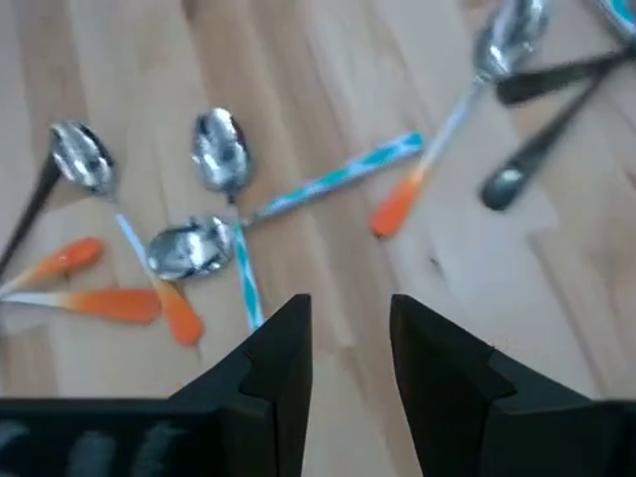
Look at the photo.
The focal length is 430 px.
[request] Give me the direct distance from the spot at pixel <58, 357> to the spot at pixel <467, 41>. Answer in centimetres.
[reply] 32.5
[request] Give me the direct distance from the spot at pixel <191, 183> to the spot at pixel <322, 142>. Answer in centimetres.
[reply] 8.9
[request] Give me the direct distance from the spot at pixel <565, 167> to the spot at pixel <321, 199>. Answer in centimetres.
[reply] 14.1
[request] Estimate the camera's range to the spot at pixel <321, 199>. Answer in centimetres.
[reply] 26.2
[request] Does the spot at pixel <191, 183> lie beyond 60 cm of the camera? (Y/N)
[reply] N
